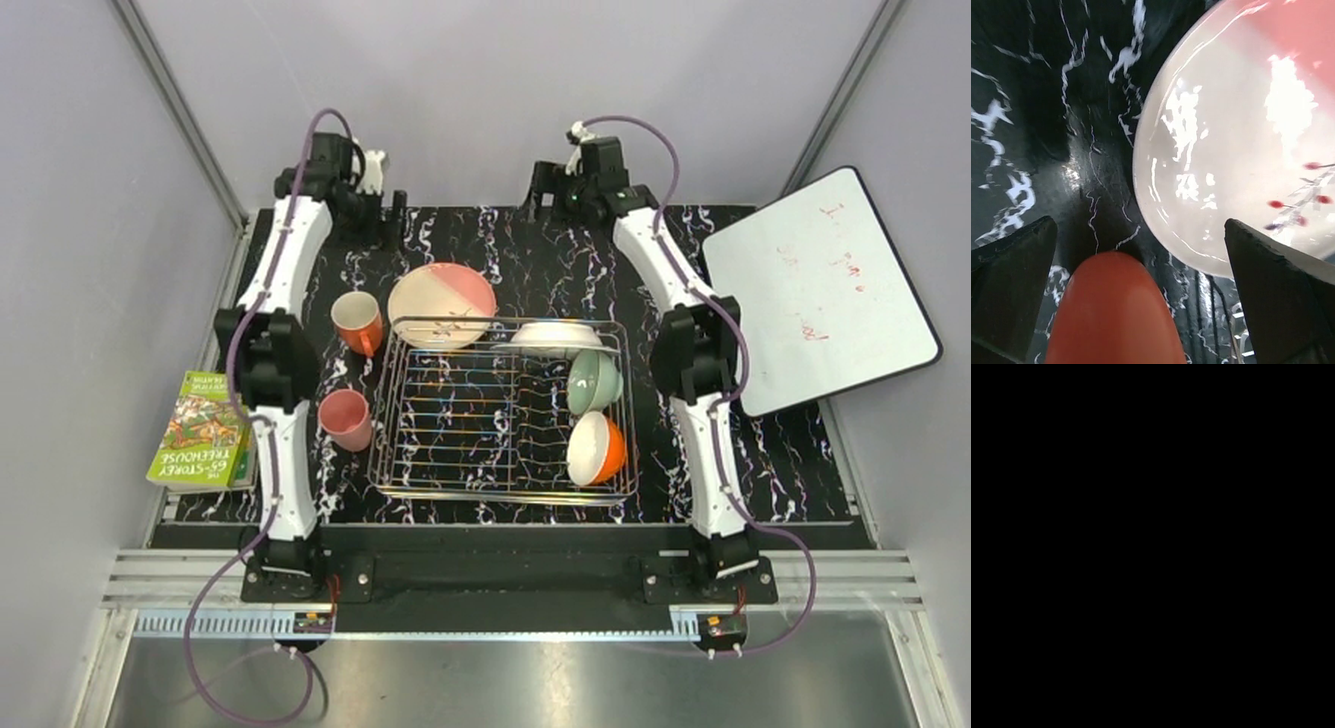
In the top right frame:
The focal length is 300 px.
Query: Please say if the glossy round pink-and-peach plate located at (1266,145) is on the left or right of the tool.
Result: Right.
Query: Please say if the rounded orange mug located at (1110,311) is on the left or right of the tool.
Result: Left.
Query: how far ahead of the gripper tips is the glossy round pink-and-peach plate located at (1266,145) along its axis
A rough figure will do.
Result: About 7 cm.
